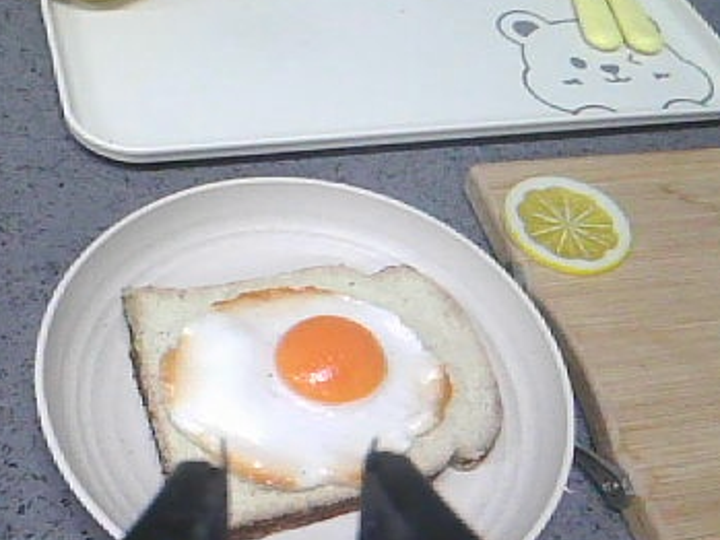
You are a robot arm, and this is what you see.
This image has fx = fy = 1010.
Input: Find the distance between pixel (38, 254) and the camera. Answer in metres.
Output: 0.415
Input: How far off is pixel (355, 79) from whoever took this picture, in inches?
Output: 21.4
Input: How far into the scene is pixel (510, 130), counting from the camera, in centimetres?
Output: 52.5
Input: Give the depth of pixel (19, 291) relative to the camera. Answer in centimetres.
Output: 40.0
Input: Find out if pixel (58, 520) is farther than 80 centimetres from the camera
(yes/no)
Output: no
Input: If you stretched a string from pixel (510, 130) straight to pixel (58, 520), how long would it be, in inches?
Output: 11.9
